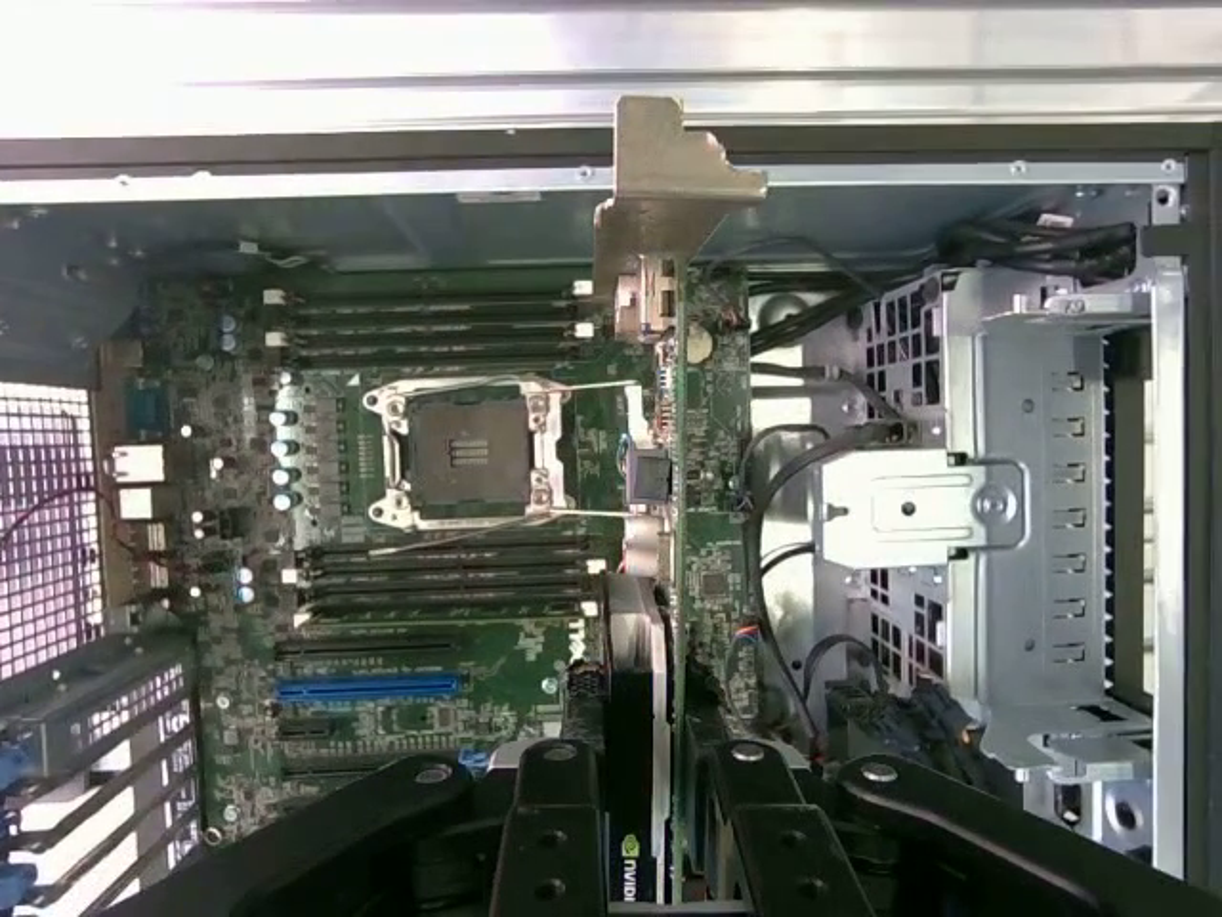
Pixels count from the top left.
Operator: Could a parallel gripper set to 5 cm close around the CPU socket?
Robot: no
